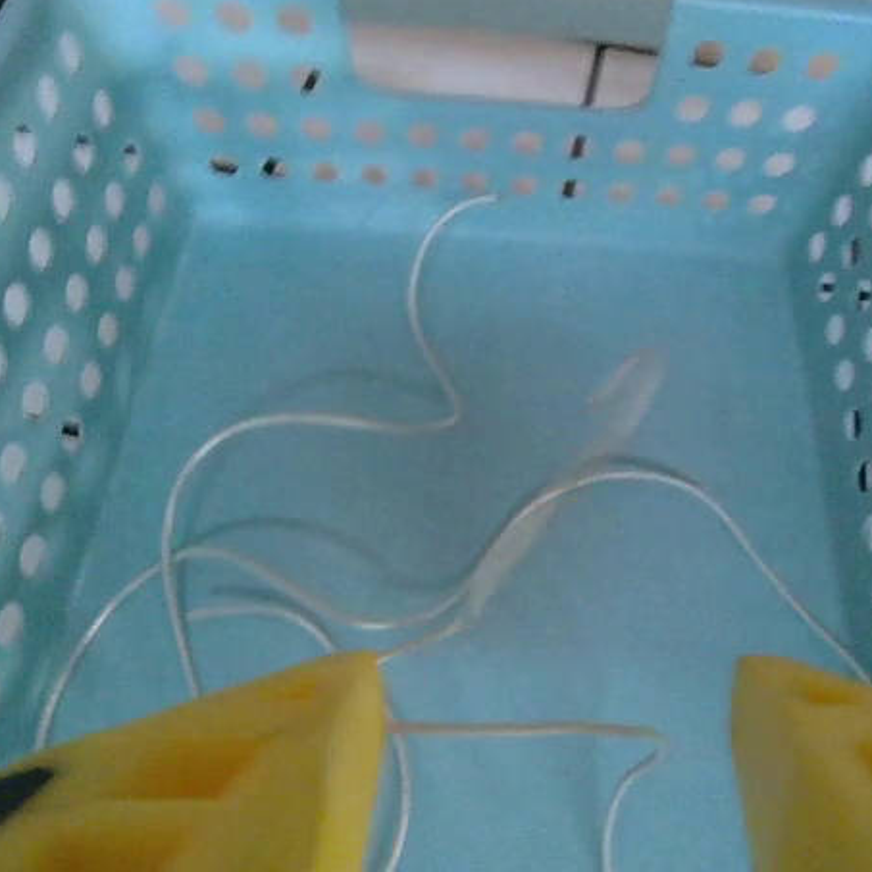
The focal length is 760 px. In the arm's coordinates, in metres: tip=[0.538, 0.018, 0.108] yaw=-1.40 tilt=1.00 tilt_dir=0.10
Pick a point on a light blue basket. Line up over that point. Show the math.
Light blue basket: at (176, 245)
Where the gripper would land: (509, 767)
Offset right in the picture ≈ -0.102 m
Offset up in the picture ≈ 0.137 m
Picture right, in the arm's axes = (cos(yaw), sin(yaw)) = (cos(-1.40), sin(-1.40)) = (0.170, -0.985)
Picture up, in the arm's axes = (-sin(yaw), cos(yaw)) = (0.985, 0.170)
Move = offset right × picture right + offset up × picture up = -0.102 × (0.170, -0.985) + 0.137 × (0.985, 0.170) = (0.118, 0.124) m
Goal = tip + move = (0.538, 0.018) + (0.118, 0.124) = (0.656, 0.142) m
Distance to move = √(0.118² + 0.124²) = 0.171 m
Lined up before the move (within 0.02 m)? 0.171 ≥ 0.02, so no
